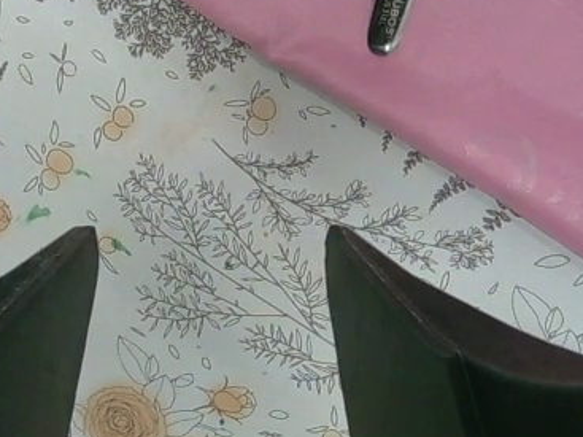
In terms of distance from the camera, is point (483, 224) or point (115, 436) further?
point (115, 436)

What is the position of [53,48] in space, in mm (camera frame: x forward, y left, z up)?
(255, 103, 73)

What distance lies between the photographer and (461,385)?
0.072 m

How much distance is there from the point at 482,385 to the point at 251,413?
23.8 cm

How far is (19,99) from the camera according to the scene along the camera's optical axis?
0.262 m

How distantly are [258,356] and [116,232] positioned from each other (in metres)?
0.084

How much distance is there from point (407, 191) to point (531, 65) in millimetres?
65

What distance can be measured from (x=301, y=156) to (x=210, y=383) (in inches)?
4.44

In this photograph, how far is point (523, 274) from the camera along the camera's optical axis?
26.4 centimetres

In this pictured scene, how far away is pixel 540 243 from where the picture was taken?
26.0 cm

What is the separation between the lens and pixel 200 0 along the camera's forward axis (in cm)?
23.0

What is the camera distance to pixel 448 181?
0.841 feet

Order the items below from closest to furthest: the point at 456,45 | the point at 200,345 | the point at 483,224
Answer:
the point at 456,45
the point at 483,224
the point at 200,345

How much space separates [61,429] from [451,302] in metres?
0.075

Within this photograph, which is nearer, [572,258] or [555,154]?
[555,154]

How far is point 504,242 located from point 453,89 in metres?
0.066

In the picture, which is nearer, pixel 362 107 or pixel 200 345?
pixel 362 107

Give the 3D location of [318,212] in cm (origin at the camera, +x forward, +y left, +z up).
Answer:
(26.4, -1.1, 0.3)

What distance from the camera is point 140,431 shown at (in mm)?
299

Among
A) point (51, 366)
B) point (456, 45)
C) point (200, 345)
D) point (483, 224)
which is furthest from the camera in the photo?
point (200, 345)

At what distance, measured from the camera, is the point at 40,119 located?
0.864 ft

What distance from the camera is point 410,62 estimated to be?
0.786 feet

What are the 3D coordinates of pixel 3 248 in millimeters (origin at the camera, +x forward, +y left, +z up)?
(281, 135, -15)
